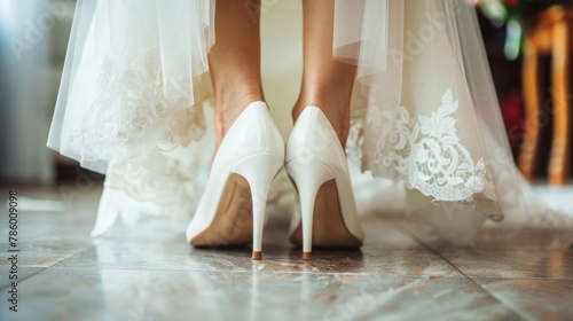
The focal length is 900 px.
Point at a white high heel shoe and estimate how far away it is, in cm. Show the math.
Location: (240, 184)
Edges: (216, 245), (266, 106)
Size in pixels = √((266 - 216)² + (245 - 106)²) = 148 px
Actual size ≈ 15.0 cm
Distance = focal length · actual size / size in pixels = 900 · 15.0 / 148 = 91.2 cm
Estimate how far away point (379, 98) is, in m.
0.984
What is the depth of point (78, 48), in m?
0.997
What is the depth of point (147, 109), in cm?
93.6
